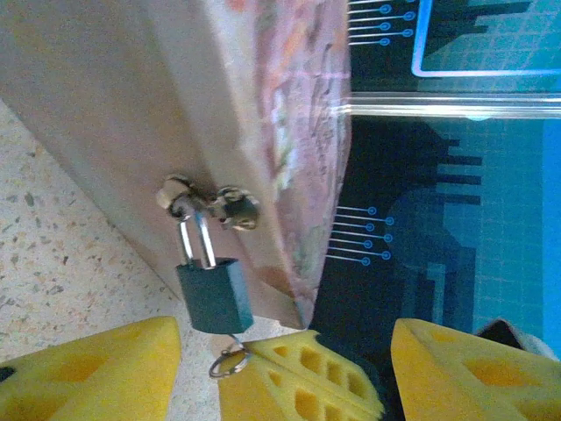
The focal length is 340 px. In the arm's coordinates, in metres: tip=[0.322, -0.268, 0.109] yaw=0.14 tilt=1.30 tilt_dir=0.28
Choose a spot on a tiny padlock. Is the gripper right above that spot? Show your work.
Tiny padlock: pixel (213, 282)
Where the gripper would land: (16, 281)
Gap right in the picture ~ 0.014 m
Gap up in the picture ~ 0.004 m
Picture right, in the arm's axes = (cos(yaw), sin(yaw)) = (cos(0.14), sin(0.14)) = (0.990, 0.140)
Picture up, in the arm's axes = (-sin(yaw), cos(yaw)) = (-0.140, 0.990)
Move = gap right * picture right + gap up * picture up = 0.014 * (0.990, 0.140) + 0.004 * (-0.140, 0.990) = (0.013, 0.006) m
Target = tip + move = (0.322, -0.268) + (0.013, 0.006) = (0.335, -0.262) m
Distance to move = sqrt(0.013**2 + 0.006**2) = 0.014 m
Lined up (within 0.02 m)? 0.014 < 0.02, so yes
